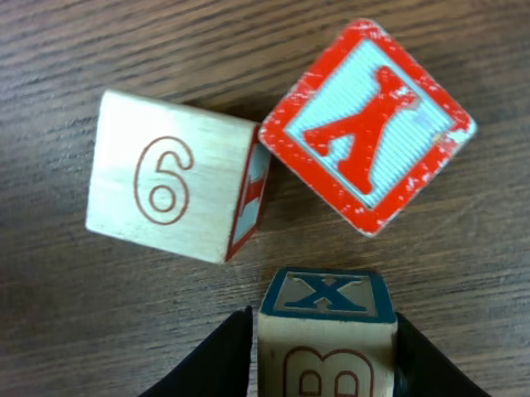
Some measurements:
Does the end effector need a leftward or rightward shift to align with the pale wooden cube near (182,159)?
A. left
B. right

A.

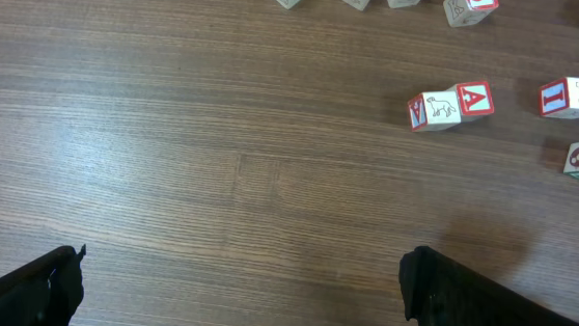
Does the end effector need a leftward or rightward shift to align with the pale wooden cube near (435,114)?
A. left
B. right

B.

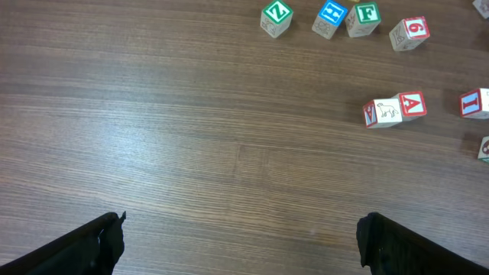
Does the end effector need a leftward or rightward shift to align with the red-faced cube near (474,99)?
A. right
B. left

A.

